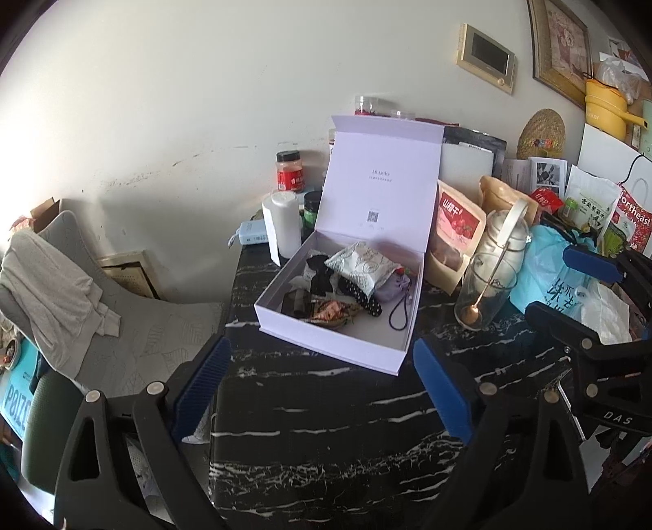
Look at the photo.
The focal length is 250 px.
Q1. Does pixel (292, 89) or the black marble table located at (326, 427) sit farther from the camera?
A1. I think pixel (292, 89).

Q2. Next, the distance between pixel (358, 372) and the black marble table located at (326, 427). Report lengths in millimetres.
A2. That's roughly 93 millimetres.

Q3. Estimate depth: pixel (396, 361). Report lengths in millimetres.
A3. That's 299 millimetres.

